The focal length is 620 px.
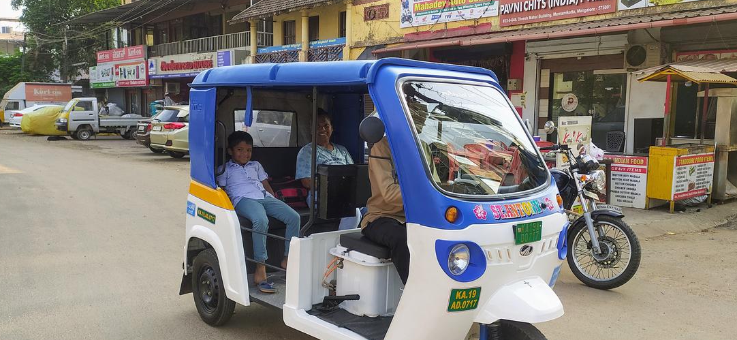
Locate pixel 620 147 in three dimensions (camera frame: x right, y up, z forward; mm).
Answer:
(4687, 417, 11406)

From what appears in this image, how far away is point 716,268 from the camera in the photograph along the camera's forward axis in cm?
660

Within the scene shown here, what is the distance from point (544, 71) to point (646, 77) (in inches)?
207

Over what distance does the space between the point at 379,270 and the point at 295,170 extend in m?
2.20

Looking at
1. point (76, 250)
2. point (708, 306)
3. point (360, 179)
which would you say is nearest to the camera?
point (360, 179)

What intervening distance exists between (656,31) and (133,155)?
1563 centimetres

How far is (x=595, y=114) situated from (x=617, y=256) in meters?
8.64

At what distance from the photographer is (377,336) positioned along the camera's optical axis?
11.4ft

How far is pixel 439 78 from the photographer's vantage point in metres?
3.58

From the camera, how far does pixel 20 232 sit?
8.24 meters

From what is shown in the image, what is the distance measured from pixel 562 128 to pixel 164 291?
5483 mm

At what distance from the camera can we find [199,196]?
16.1 feet

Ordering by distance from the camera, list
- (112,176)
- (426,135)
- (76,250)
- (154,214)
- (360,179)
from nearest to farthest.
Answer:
(426,135), (360,179), (76,250), (154,214), (112,176)

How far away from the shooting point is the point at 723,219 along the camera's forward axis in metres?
9.32

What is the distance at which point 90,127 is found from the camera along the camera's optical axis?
86.4 feet

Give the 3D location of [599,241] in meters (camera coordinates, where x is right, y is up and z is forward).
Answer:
(2.25, -0.69, 5.97)

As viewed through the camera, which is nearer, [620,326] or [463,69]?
[463,69]

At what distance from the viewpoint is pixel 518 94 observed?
1516 centimetres

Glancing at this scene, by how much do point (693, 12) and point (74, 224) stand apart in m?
10.5

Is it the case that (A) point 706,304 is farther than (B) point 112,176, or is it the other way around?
(B) point 112,176

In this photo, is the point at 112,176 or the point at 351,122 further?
the point at 112,176

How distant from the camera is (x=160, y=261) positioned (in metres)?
6.79

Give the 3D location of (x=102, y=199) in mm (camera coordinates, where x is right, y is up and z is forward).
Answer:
(-4709, -531, 11004)
